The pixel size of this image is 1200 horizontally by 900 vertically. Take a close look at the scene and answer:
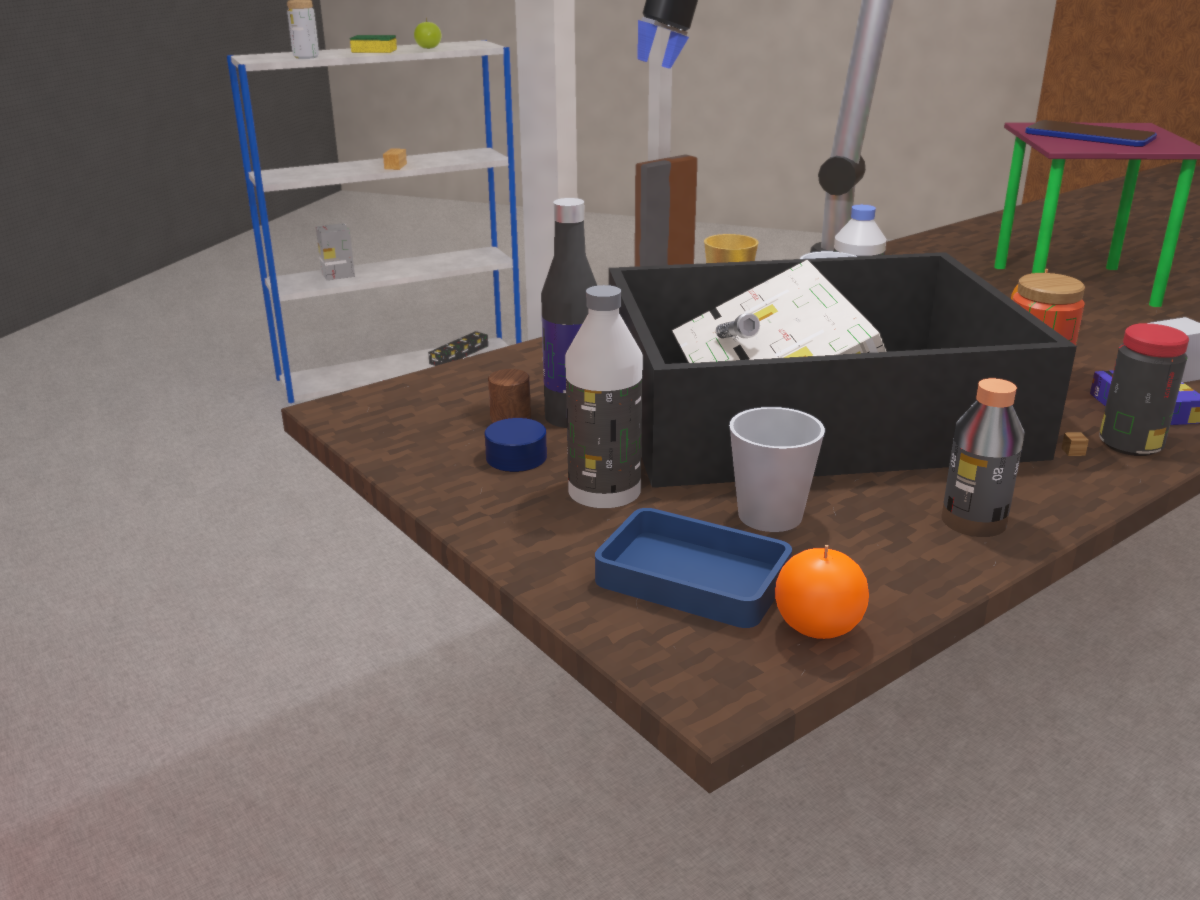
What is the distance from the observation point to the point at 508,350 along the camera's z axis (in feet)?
4.40

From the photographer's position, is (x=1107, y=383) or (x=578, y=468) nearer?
(x=578, y=468)

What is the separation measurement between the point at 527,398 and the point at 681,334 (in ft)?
0.64

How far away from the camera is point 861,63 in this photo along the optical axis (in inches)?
57.37

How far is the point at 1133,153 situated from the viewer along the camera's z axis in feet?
4.47

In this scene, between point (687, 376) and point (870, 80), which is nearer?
point (687, 376)

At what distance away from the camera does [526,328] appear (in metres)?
3.35

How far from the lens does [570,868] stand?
59.22 inches

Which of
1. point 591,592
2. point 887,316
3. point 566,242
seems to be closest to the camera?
point 591,592

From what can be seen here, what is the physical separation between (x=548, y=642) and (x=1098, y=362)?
2.675ft

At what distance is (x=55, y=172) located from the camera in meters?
3.41

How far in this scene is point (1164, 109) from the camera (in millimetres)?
2237

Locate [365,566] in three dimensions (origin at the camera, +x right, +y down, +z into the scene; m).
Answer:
(-0.467, 0.232, 2.179)

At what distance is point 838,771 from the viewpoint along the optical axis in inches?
65.60

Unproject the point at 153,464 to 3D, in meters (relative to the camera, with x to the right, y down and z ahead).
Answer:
(-1.050, 0.034, 2.573)

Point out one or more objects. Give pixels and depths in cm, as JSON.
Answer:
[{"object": "phone", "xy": [1091, 133], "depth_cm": 143.1}, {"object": "block", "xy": [1074, 444], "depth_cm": 107.8}]

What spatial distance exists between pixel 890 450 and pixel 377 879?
0.94m

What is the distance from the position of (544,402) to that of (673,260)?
6.541ft
